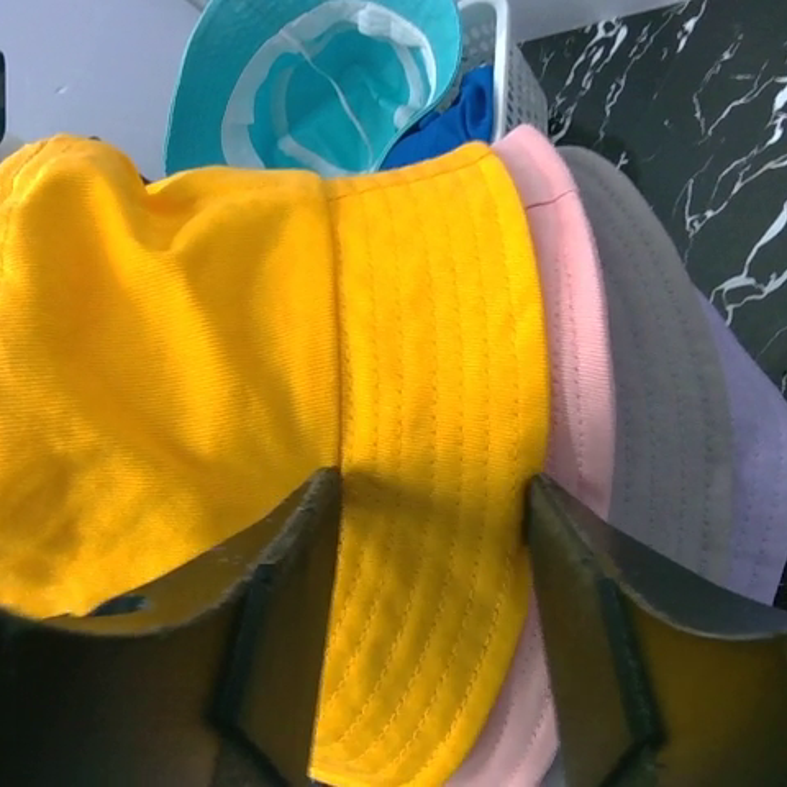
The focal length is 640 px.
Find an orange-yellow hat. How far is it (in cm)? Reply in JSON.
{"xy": [143, 359], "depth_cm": 13.9}
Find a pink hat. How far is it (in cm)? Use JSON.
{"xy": [514, 750], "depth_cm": 13.7}
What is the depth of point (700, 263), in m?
0.343
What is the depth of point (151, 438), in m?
0.136
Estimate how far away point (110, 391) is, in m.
0.136
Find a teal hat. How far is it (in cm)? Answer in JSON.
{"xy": [313, 86], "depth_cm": 52.3}
